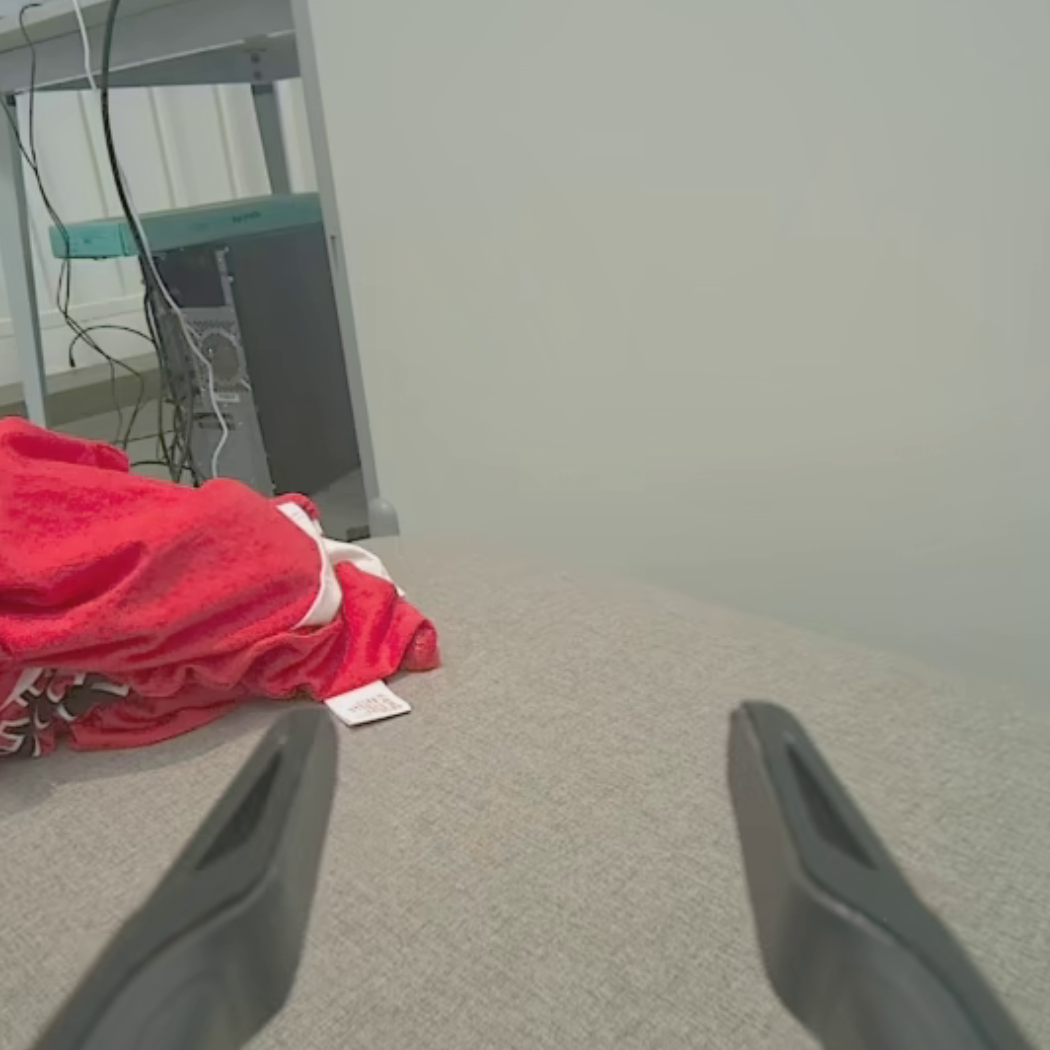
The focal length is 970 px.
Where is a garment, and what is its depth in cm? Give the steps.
Location: (85, 587)
Edges: (4, 420), (96, 747)
Span in the image = √((96 - 4)² + (747 - 420)²) = 340 px
Real span ≈ 12.8 cm
Depth = focal length · real span / span in the image = 970 · 12.8 / 340 = 36.5 cm
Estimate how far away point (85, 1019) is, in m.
0.067
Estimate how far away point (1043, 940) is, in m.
0.247
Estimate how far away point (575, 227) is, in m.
0.732
